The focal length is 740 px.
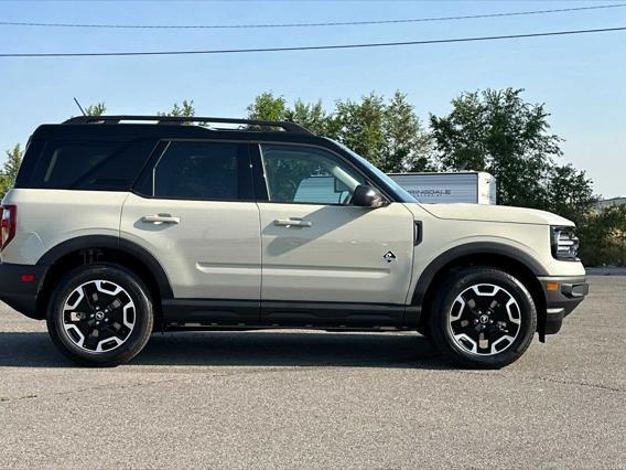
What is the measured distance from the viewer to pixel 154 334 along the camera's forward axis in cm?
818

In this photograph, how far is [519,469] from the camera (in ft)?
12.2

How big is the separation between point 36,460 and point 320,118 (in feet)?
144

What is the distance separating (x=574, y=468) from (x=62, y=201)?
4.48 meters

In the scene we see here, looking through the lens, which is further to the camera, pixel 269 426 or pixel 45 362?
pixel 45 362

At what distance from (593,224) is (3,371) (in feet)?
94.9

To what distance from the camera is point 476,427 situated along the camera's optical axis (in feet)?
14.6

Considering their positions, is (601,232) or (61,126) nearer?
(61,126)

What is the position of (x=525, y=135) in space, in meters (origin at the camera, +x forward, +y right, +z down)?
(36.14, 10.29, -4.84)

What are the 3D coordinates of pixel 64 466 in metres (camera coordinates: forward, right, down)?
(3.73, -1.26, 1.17)

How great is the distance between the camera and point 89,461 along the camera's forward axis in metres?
3.80

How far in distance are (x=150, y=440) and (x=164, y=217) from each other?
8.03 ft

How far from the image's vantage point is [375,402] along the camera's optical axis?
502cm

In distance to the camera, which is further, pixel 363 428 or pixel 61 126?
pixel 61 126

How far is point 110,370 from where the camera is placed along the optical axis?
6102mm

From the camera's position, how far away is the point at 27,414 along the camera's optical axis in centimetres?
469

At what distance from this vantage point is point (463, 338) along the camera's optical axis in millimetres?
6158

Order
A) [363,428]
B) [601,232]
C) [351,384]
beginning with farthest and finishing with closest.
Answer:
[601,232] → [351,384] → [363,428]

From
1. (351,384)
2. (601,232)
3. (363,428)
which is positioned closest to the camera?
(363,428)

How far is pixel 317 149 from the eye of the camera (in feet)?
21.0

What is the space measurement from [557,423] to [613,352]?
2.87 metres

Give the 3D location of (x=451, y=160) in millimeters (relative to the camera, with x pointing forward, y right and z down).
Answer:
(38748, 7205, -3877)

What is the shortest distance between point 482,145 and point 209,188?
32702 millimetres
